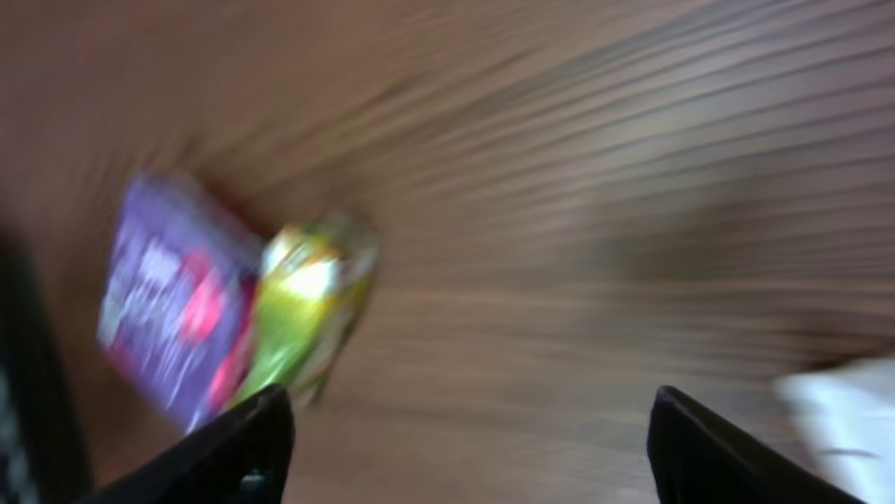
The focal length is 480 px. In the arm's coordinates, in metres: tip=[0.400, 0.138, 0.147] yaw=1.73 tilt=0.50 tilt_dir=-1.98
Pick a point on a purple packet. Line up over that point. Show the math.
Purple packet: at (175, 342)
Where the gripper would land: (603, 258)
Offset right in the picture ≈ -0.245 m
Offset up in the picture ≈ -0.065 m
Picture right, in the arm's axes = (cos(yaw), sin(yaw)) = (cos(1.73), sin(1.73)) = (-0.159, 0.987)
Picture up, in the arm's axes = (-sin(yaw), cos(yaw)) = (-0.987, -0.159)
Move = offset right × picture right + offset up × picture up = -0.245 × (-0.159, 0.987) + (-0.065) × (-0.987, -0.159) = (0.103, -0.231) m
New position = tip + move = (0.400, 0.138) + (0.103, -0.231) = (0.503, -0.093) m
Distance to move = √(0.103² + (-0.231)²) = 0.253 m
Lined up already (within 0.02 m)? 0.253 ≥ 0.02, so no
